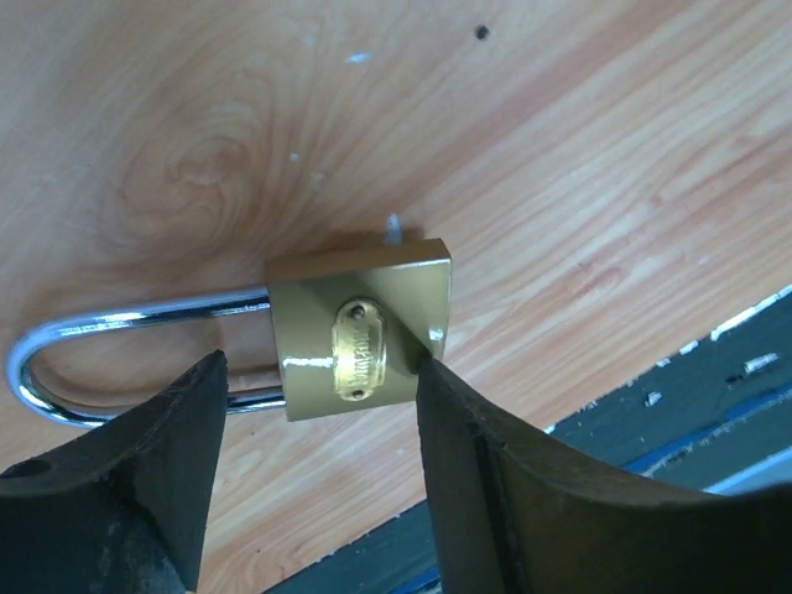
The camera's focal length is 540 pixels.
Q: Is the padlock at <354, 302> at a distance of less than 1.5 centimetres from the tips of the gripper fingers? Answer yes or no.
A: no
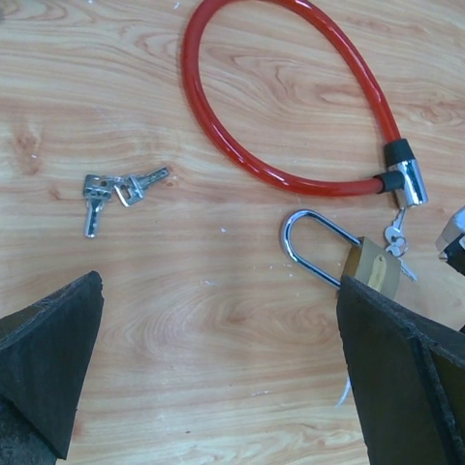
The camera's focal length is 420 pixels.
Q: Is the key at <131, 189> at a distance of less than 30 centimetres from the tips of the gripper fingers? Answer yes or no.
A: yes
